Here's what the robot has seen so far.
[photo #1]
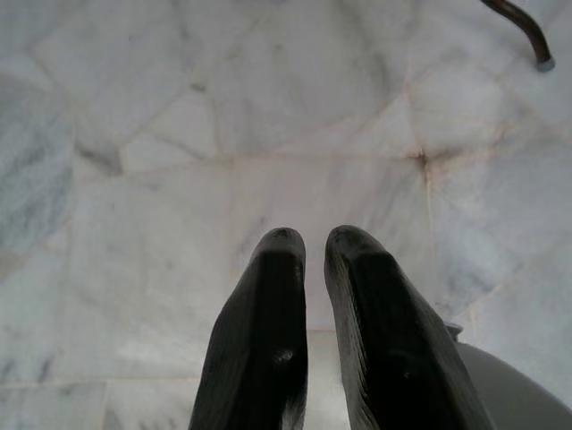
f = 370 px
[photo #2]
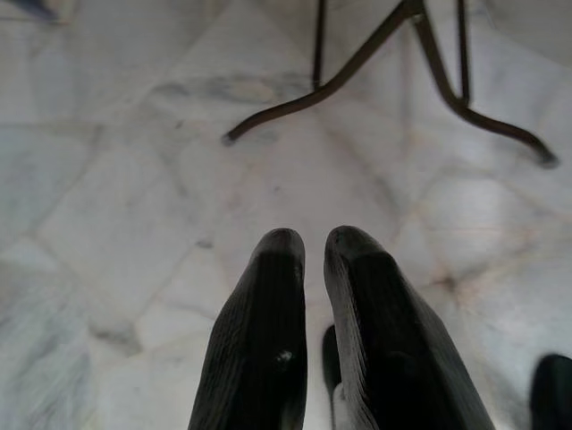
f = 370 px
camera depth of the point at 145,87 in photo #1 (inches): 31.4
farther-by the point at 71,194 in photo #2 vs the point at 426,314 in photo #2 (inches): 30.3
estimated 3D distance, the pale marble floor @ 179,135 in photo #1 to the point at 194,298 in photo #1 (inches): 13.2
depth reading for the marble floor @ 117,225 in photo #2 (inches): 31.7
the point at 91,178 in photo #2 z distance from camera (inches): 32.9
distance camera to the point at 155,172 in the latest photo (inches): 32.3
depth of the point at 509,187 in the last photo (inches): 27.8
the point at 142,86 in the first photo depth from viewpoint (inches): 31.5
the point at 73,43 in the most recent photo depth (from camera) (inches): 35.9
